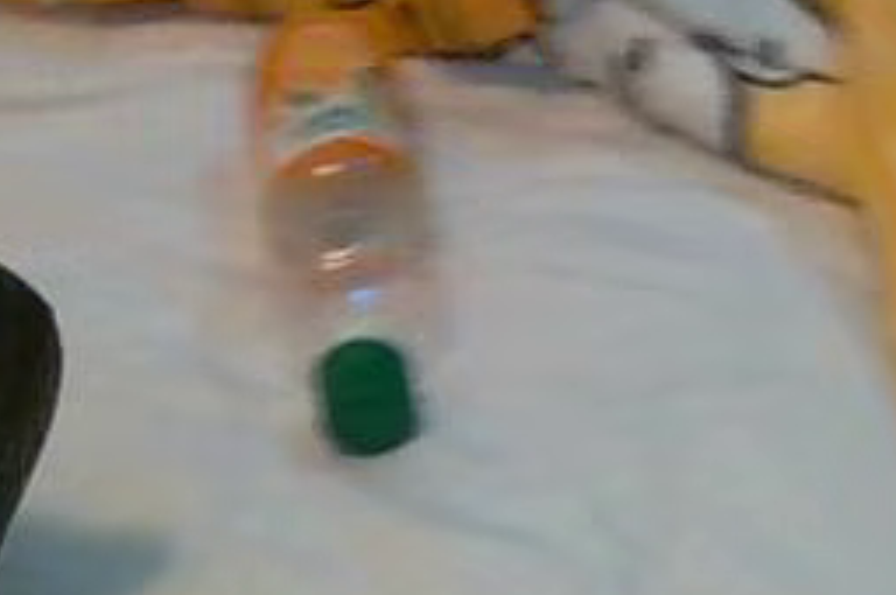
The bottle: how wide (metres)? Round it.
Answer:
0.05 m.
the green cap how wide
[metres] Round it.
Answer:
0.03 m.
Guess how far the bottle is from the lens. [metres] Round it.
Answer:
0.46 m.
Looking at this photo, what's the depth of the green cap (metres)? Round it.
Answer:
0.41 m.
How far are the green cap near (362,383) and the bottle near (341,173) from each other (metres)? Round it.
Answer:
0.08 m.
